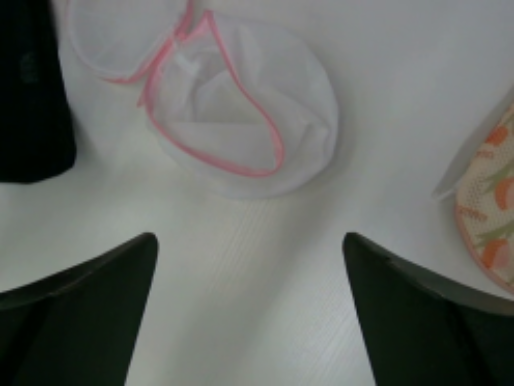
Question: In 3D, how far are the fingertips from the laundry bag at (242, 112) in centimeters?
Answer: About 22.9 cm

